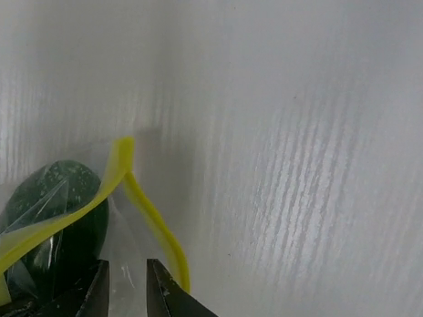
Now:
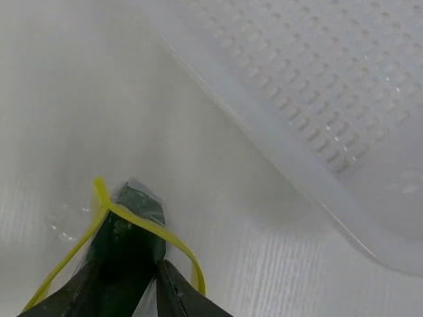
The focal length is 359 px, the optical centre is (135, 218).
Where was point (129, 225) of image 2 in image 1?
moved
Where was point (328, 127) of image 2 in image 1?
out of view
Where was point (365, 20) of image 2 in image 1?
out of view
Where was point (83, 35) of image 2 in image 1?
out of view
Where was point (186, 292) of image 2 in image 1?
on the gripper
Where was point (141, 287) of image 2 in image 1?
moved
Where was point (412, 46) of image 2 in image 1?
out of view
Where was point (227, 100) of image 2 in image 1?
out of view
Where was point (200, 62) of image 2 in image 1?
out of view
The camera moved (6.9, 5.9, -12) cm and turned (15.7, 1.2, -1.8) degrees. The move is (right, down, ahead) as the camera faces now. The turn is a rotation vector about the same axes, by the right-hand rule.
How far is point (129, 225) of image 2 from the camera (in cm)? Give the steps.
Same point in image 1: it moved, so can't triangulate
Depth ≈ 14.1 cm
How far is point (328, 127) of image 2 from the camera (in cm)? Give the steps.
Same point in image 1: out of view, so can't triangulate
Depth ≈ 23.4 cm
